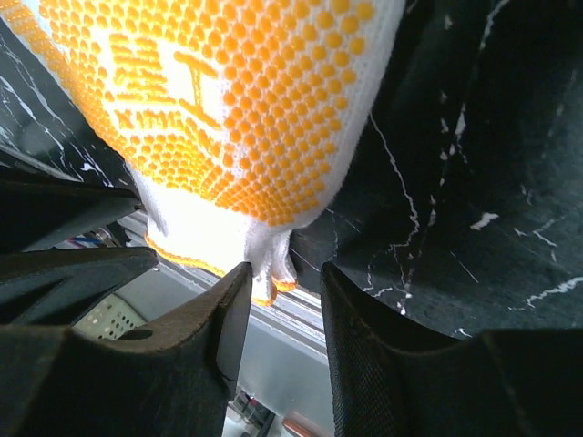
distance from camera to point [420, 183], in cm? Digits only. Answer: 9.7
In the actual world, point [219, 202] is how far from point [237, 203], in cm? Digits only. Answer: 0.8
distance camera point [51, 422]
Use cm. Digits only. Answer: 3.2
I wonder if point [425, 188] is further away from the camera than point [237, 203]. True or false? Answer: False.
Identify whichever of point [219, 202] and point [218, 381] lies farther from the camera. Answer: point [219, 202]
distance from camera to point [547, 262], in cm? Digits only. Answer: 9.3
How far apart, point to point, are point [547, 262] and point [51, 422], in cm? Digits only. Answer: 10.9
